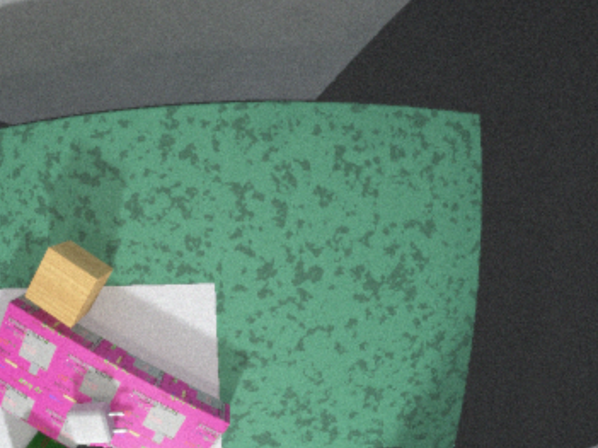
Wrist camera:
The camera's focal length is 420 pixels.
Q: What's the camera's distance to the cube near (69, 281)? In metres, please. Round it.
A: about 0.32 metres
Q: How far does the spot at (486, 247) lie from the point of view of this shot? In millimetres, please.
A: about 1486 millimetres
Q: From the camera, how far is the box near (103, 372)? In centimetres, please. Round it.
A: about 35 centimetres
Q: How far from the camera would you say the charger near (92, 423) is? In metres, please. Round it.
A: about 0.32 metres
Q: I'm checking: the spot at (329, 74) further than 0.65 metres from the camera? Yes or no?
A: yes
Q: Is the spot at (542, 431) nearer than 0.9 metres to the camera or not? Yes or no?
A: no
